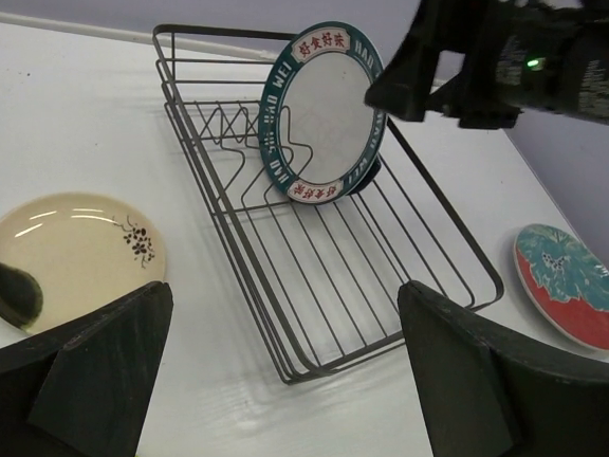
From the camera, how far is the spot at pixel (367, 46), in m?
0.423 m
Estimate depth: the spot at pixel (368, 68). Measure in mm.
427 mm
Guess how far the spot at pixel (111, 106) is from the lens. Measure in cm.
50.3 cm
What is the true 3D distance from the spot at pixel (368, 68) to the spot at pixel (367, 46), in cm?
2.1 cm
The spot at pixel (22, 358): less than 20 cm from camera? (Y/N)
Y
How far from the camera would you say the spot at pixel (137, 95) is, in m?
0.530 m
